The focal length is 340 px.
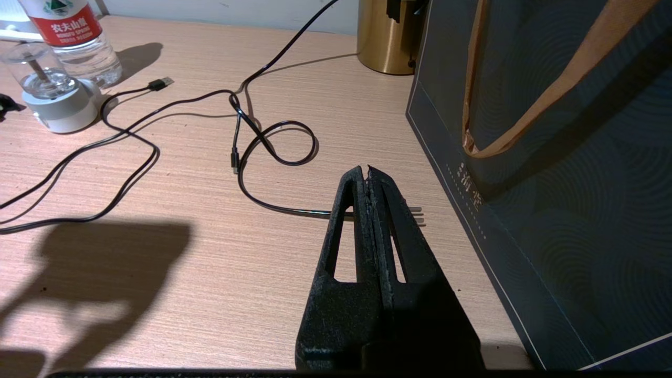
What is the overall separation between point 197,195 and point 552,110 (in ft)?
1.012

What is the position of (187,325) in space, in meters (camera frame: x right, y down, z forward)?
(-0.115, 0.103, 0.256)

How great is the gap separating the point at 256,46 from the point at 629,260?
1.753 feet

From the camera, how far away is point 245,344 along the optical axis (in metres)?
0.247

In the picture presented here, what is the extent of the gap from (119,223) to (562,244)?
0.361m

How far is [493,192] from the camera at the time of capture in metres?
0.261

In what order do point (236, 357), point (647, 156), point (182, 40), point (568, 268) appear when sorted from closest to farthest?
1. point (647, 156)
2. point (568, 268)
3. point (236, 357)
4. point (182, 40)

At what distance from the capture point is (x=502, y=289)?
0.268m

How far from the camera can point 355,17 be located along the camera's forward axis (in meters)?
0.564

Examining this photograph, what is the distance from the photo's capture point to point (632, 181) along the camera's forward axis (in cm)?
15.2

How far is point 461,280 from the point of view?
286 millimetres

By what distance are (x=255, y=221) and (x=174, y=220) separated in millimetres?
78

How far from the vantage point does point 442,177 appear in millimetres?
343

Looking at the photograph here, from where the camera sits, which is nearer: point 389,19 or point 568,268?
point 568,268

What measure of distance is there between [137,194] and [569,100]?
0.369 meters

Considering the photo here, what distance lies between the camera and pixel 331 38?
0.551 meters

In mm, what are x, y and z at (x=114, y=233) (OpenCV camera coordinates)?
(-207, 40, 311)

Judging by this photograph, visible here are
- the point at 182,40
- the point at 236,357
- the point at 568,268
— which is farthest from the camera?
the point at 182,40

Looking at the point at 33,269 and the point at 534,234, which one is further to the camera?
the point at 33,269

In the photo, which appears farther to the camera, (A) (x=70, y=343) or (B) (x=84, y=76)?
(B) (x=84, y=76)

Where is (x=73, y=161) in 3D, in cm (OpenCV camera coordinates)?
(-29.3, -3.2, 37.1)

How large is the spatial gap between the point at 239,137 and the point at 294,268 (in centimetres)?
18.7

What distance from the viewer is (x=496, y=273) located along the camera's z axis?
0.273 m
